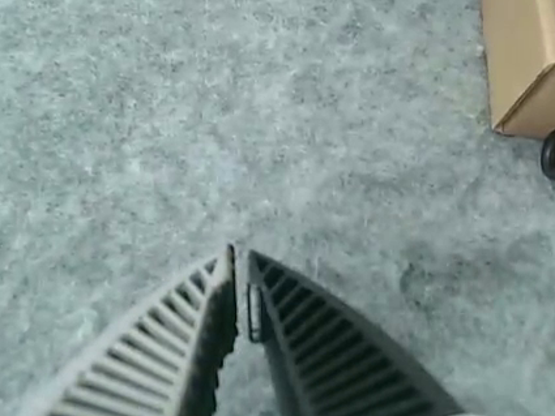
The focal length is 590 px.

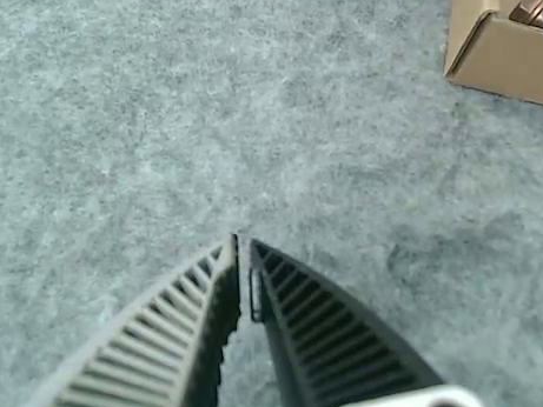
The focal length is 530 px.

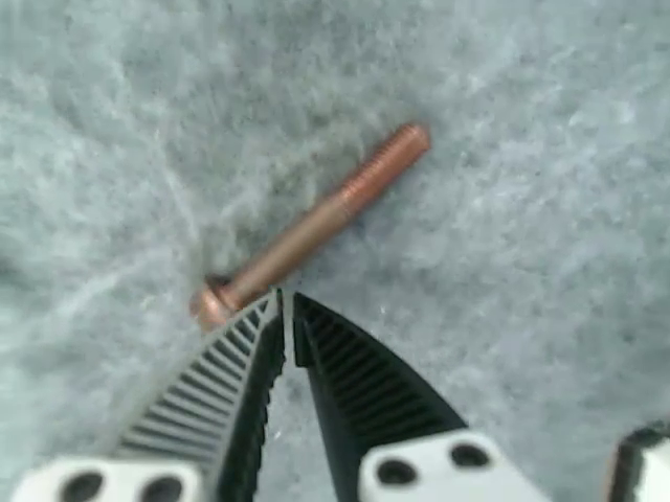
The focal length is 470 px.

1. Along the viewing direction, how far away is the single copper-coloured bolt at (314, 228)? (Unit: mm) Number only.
125
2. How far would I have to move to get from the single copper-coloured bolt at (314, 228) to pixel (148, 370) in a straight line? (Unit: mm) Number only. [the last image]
62
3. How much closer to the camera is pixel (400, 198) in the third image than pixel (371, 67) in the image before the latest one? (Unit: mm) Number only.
85
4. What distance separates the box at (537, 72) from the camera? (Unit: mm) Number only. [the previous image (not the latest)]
190
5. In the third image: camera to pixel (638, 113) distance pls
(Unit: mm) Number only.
123
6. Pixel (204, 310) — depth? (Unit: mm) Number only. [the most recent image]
128
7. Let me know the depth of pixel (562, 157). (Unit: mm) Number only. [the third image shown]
125
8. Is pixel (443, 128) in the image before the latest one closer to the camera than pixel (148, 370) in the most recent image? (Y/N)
N
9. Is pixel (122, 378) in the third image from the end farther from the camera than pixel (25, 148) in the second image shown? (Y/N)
N
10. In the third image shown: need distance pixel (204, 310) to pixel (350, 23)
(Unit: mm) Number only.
83
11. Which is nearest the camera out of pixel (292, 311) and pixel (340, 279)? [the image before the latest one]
pixel (292, 311)
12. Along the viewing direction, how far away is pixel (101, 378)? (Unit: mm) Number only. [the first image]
92
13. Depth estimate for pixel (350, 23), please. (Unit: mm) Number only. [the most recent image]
115
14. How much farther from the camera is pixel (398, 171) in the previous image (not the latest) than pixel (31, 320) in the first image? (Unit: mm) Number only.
27
